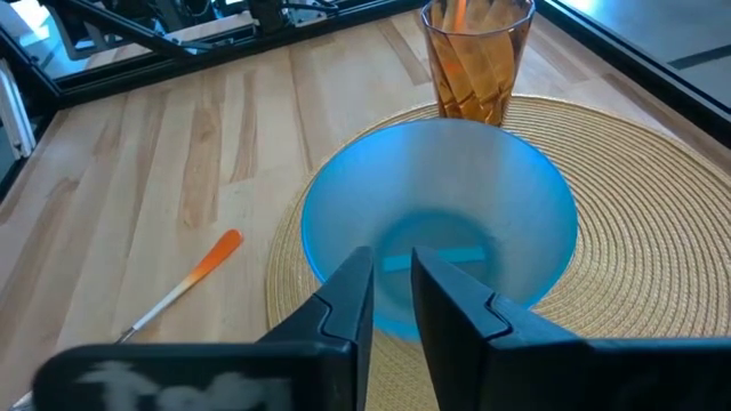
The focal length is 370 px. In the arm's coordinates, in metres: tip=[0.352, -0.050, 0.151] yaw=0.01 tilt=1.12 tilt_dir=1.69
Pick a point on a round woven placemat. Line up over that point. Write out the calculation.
Round woven placemat: at (641, 287)
Going straight down, the gripper lands at: (439, 408)
Gap right in the image ≈ 0.145 m
Gap up in the image ≈ 0.068 m
Image right, in the arm's axes = (cos(yaw), sin(yaw)) = (cos(0.01), sin(0.01)) = (1.000, 0.010)
Image up, in the arm's axes = (-sin(yaw), cos(yaw)) = (-0.010, 1.000)
Move = gap right × image right + gap up × image up = 0.145 × (1.000, 0.010) + 0.068 × (-0.010, 1.000) = (0.144, 0.069) m
New position = tip + move = (0.352, -0.050) + (0.144, 0.069) = (0.496, 0.019) m
Length of the move = √(0.144² + 0.069²) = 0.160 m
Lined up already (within 0.02 m)? 0.160 ≥ 0.02, so no
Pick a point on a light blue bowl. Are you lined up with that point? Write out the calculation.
Light blue bowl: at (440, 184)
Going straight down, the gripper lands at: (439, 408)
Gap right in the image ≈ 0.025 m
Gap up in the image ≈ 0.165 m
Image right, in the arm's axes = (cos(yaw), sin(yaw)) = (cos(0.01), sin(0.01)) = (1.000, 0.010)
Image up, in the arm's axes = (-sin(yaw), cos(yaw)) = (-0.010, 1.000)
Move = gap right × image right + gap up × image up = 0.025 × (1.000, 0.010) + 0.165 × (-0.010, 1.000) = (0.023, 0.165) m
New position = tip + move = (0.352, -0.050) + (0.023, 0.165) = (0.375, 0.115) m
Length of the move = √(0.023² + 0.165²) = 0.167 m
Lined up (within 0.02 m)? 0.167 ≥ 0.02, so no
